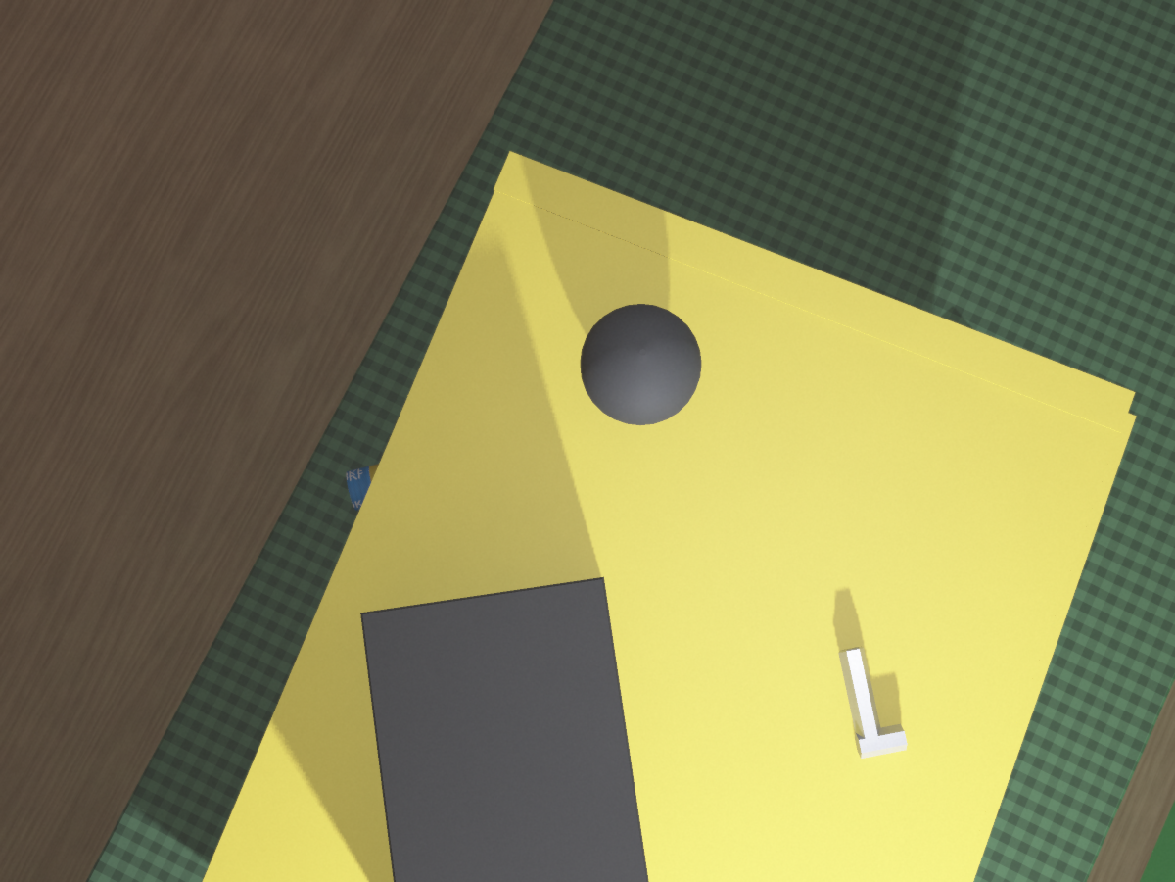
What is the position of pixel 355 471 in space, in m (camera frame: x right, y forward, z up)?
(-0.148, 0.916, -0.020)

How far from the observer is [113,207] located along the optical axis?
1587mm

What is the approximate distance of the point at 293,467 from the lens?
5.070 feet

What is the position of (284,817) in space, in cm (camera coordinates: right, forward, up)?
(-11.0, 52.1, -13.7)

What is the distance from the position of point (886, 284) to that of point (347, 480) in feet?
1.239

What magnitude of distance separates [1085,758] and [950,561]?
1.465ft

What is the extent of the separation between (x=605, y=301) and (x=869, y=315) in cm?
10.1

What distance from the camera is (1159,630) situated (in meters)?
0.922

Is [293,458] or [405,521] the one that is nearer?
[405,521]

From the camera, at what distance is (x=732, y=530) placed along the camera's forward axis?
1.756ft

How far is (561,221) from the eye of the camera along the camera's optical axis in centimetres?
55.2

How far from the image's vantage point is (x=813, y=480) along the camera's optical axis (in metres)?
0.538

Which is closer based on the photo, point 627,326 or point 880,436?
point 627,326

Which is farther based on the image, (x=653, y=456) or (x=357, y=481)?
(x=357, y=481)

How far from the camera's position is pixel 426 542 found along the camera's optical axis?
53.5 centimetres

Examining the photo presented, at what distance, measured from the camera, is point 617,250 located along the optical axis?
55.1cm

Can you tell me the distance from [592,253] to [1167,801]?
1.207 m
